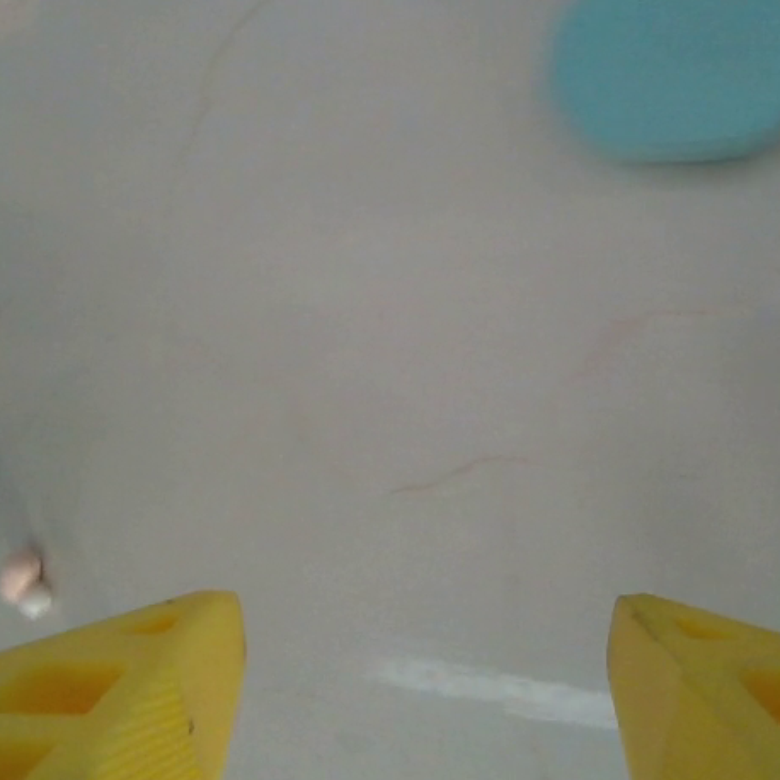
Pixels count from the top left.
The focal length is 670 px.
- How deep is the teal case @ (687, 62) relative to the fingertips, in the gripper's pointing direction? (in centimeters) Just the number.
= 9.0
- What is the lateral distance, with direction, from the gripper tips to the teal case @ (687, 62)? (in centimeters) Just the number. Count left as positive.
= -5.6
- wrist camera vertical offset from the gripper axis to the teal case @ (687, 62)
(in centimeters) Just the number. Use signs: + is up.
= 7.0
